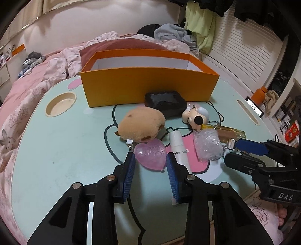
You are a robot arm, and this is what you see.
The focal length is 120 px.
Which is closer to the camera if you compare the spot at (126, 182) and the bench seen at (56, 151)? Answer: spot at (126, 182)
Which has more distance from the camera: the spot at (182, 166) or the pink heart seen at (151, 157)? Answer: pink heart seen at (151, 157)
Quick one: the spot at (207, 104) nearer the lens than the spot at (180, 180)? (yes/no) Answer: no
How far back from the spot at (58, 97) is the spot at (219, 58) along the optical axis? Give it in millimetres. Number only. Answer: 476
